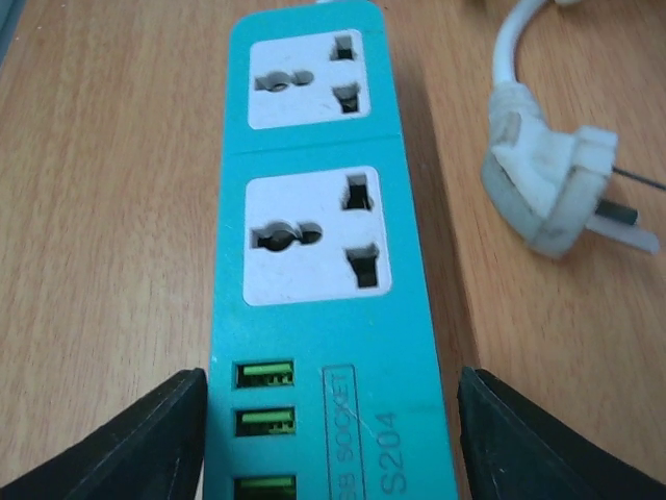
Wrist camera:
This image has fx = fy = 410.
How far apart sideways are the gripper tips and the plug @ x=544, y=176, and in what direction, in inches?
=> Roughly 2.0 in right.
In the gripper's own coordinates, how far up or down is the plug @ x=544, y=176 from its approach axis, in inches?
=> Go 1.7 in up.
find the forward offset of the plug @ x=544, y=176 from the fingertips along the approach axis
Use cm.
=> Something like 2.7 cm.
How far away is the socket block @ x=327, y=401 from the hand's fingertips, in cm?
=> Estimated at 1.3 cm.
